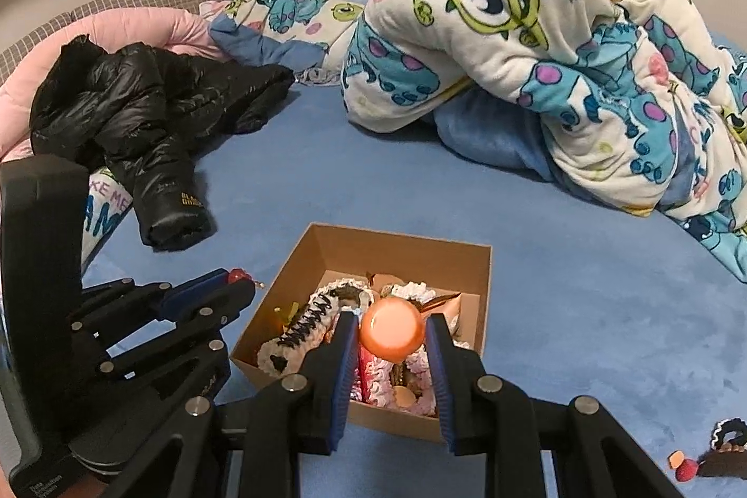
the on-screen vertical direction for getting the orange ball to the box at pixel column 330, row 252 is up
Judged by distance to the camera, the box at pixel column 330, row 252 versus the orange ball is farther.
